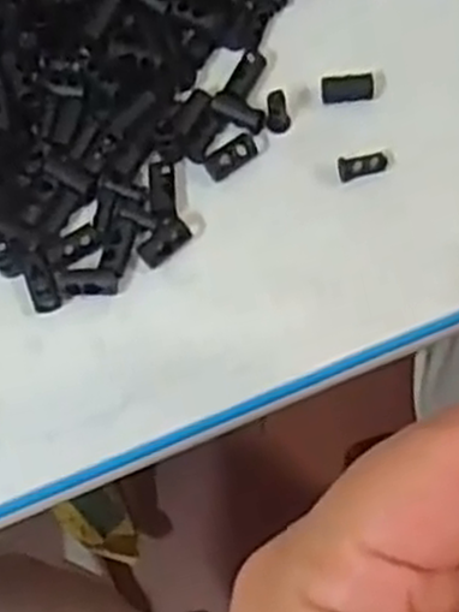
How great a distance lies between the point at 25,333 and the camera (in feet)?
1.02

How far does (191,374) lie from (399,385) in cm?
6.8

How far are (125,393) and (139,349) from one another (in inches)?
0.61

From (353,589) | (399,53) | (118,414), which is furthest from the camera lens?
(399,53)

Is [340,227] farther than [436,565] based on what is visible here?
Yes

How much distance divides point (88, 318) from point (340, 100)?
0.12m

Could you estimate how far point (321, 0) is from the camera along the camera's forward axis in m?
0.35

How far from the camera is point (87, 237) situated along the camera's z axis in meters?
0.32

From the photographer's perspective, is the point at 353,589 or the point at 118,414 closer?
the point at 353,589

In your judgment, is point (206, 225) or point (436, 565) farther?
point (206, 225)

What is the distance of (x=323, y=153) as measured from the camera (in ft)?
1.07

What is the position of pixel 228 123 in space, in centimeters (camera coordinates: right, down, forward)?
(0.0, -6.2, 32.8)

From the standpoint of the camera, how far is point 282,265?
12.32 inches

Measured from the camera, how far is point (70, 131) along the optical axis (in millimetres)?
331

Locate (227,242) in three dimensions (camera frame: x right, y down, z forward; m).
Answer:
(0.000, -0.021, 0.317)

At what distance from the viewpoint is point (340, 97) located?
1.086 feet

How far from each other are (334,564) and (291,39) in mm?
246

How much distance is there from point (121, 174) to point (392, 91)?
9.9cm

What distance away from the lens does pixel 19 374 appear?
0.31m

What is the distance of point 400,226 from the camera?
311 mm

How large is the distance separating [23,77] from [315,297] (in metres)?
0.12

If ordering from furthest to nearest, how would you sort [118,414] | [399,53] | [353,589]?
[399,53]
[118,414]
[353,589]

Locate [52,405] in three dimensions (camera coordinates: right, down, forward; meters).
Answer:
(-0.057, 0.033, 0.303)
